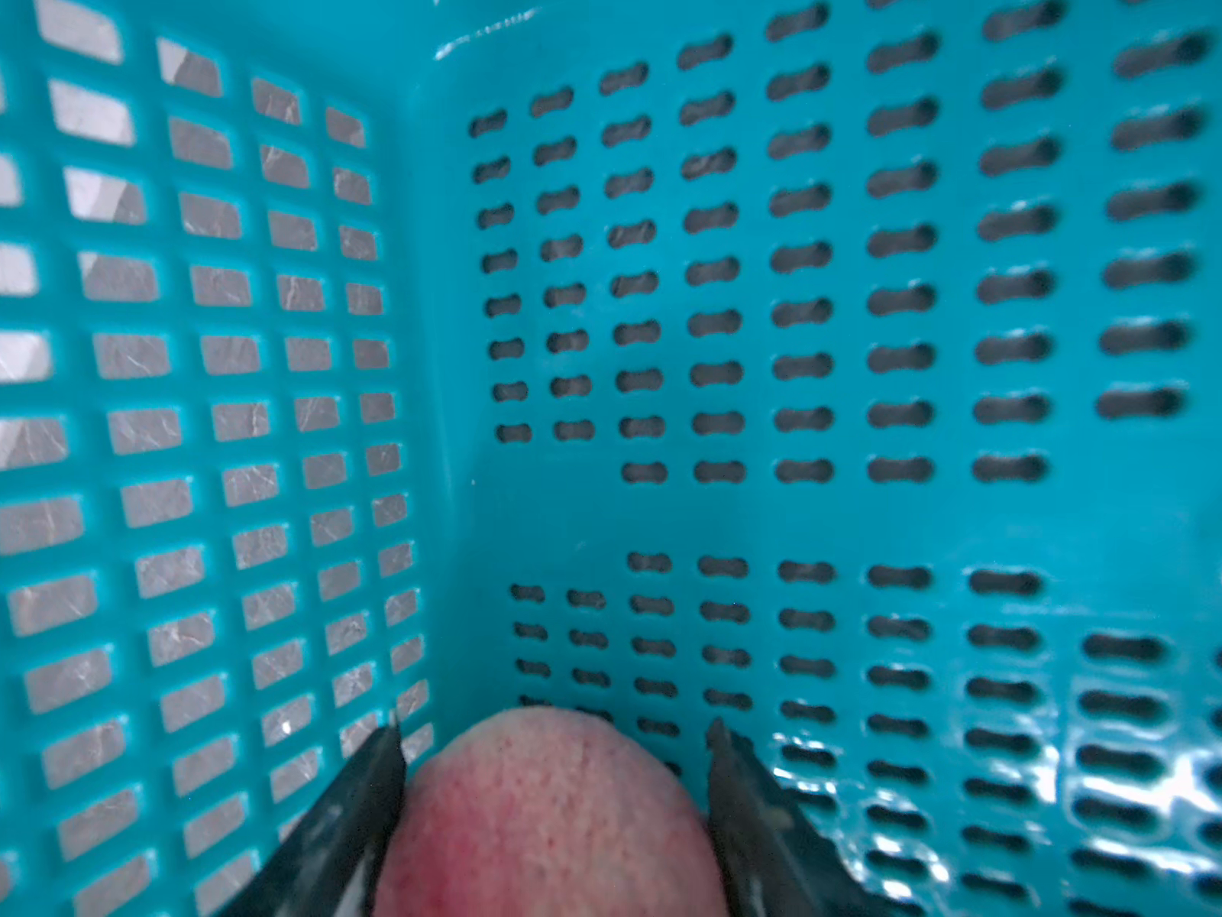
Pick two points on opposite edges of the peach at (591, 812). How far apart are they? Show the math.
Actual size ≈ 4.7 cm
Edges: (403, 812), (697, 812)
Size in the image = 697 - 403 = 294 px
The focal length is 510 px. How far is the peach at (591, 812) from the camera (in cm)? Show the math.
Depth = focal length × actual size / size in the image = 510 × 4.7 / 294 = 8.2 cm
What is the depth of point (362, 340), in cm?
11.8
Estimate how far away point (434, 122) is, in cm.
11.3
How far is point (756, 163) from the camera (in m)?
0.090
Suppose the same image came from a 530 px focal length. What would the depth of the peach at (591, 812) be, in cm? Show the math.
Depth = focal length × actual size / size in the image = 530 × 4.7 / 294 = 8.5 cm
